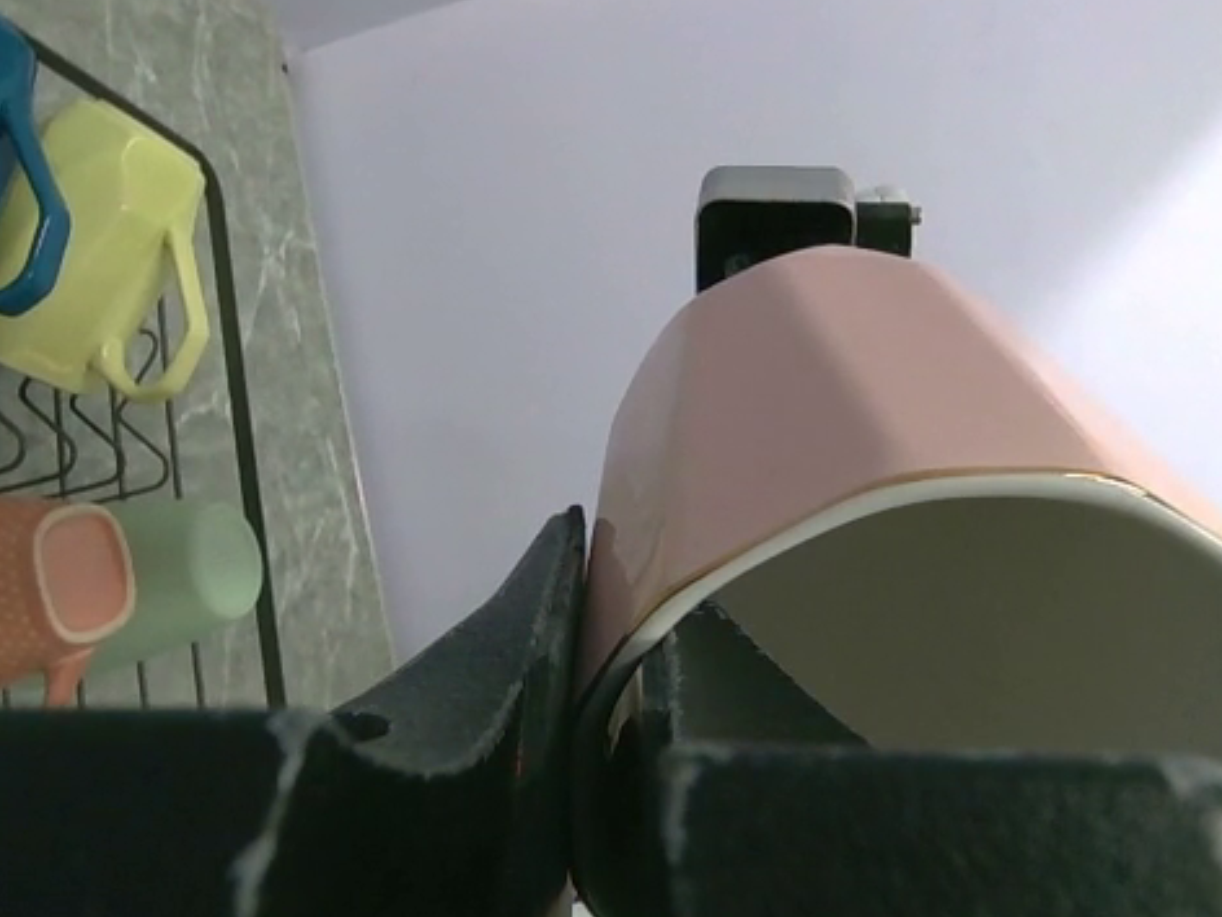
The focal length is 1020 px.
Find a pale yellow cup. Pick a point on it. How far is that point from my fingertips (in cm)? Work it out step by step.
Where the fingertips would meet: at (626, 542), depth ~ 14.9 cm
Pale yellow cup: at (133, 187), depth ~ 41.6 cm
Ahead = object depth - fingertip depth = 41.6 - 14.9 = 26.7 cm
Right of the fingertips ~ -21.5 cm
Down from the fingertips ~ -11.4 cm
Total distance = sqrt(ahead**2 + right**2 + down**2) = sqrt(26.7**2 + (-21.5)**2 + (-11.4)**2) = 36.1 cm
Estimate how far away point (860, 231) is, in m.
0.267
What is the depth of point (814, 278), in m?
0.151
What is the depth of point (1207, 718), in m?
0.126
